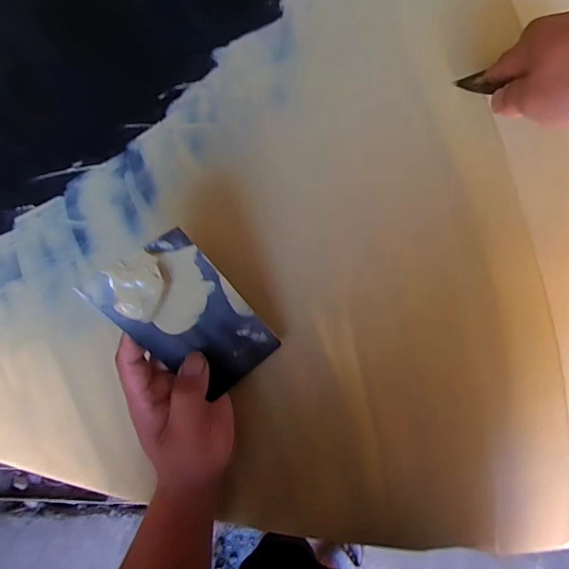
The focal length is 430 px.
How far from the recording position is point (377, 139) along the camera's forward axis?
1.185ft

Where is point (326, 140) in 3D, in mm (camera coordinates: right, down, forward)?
(36, -121, 358)

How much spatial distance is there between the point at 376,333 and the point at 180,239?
18.0 centimetres

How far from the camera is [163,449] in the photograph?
0.976ft

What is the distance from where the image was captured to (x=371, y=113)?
1.190ft

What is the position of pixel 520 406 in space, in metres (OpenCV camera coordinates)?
(0.197, 0.102, 0.357)

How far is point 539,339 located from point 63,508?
4.492 feet

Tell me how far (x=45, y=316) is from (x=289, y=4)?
0.348 m

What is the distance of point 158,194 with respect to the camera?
0.363 meters

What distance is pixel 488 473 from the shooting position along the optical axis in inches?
14.49

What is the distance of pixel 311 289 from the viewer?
355 mm

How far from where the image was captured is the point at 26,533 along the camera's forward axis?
3.946ft

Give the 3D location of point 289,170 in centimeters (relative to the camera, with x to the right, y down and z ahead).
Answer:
(0.4, -9.3, 35.1)

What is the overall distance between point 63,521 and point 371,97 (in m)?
1.381

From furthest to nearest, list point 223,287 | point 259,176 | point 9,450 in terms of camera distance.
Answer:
1. point 9,450
2. point 259,176
3. point 223,287

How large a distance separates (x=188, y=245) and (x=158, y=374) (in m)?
0.099

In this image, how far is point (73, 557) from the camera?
118.5cm

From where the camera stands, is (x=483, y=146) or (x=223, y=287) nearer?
(x=223, y=287)

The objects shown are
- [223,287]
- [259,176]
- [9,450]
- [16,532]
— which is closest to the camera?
[223,287]

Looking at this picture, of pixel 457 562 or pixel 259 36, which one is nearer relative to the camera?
pixel 259 36

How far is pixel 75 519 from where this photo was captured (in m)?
1.217

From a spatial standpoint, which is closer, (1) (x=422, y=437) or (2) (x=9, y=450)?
(1) (x=422, y=437)

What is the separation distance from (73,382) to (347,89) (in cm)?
34.8
